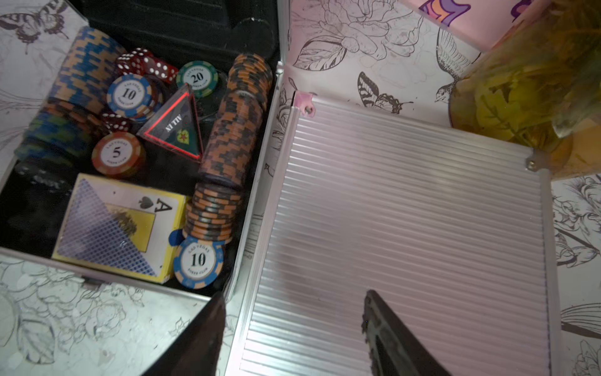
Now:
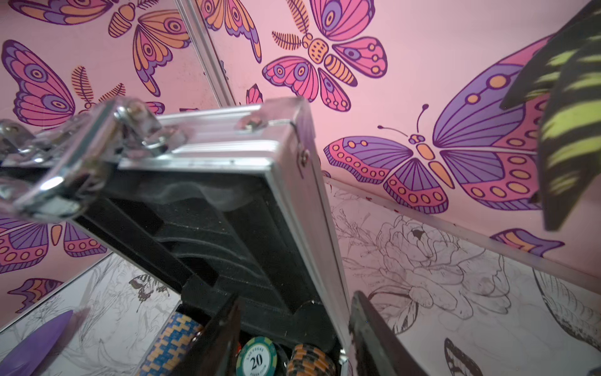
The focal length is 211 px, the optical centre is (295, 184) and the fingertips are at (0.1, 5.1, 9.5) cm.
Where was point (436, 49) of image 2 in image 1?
out of view
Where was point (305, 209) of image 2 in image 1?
out of view
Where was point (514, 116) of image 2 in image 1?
out of view
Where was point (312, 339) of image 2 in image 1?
[252, 49]
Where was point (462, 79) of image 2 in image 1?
out of view
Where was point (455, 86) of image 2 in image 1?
out of view
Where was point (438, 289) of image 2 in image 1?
[365, 39]
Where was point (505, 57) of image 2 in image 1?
out of view
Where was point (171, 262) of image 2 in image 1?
out of view
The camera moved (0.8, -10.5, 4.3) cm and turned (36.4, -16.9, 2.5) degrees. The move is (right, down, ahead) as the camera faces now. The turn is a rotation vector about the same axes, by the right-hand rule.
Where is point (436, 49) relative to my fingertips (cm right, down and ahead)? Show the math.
Match in image 1: out of view, so can't triangulate
Depth by eye ≈ 22.1 cm
Right of the camera ≈ 14.9 cm
Down from the camera ≈ -13.2 cm
From the fingertips = (right, down, depth) − fingertips = (14.9, -13.2, 22.1) − (0.1, 5.1, 9.5) = (14.8, -18.3, 12.6) cm
Between the fingers? no
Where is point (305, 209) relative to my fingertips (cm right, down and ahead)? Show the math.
Match in image 1: out of view, so can't triangulate
Depth by eye ≈ 7.1 cm
Right of the camera = (x − centre x) × depth / focal length = (305 − 295) × 7.1 / 211 = 0.3 cm
Down from the camera = (y − centre y) × depth / focal length = (209 − 184) × 7.1 / 211 = 0.8 cm
From the fingertips = (right, down, depth) − fingertips = (0.3, 0.8, 7.1) − (0.1, 5.1, 9.5) = (0.2, -4.3, -2.4) cm
Between the fingers? no
